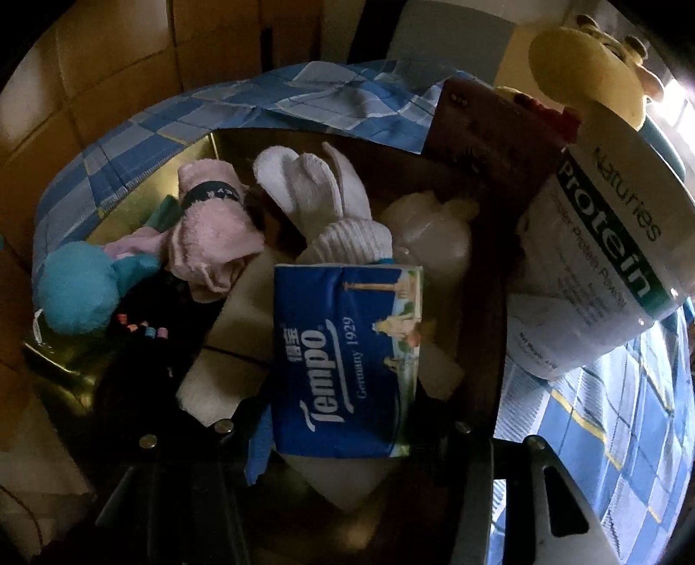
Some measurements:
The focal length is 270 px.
### Could you tell me whether the blue Tempo tissue pack would fit into a gap 10 centimetres wide? (yes/no)
yes

### How far away from the viewer does the pink rolled towel sit? Tell me briefly.
The pink rolled towel sits 12.5 centimetres from the camera.

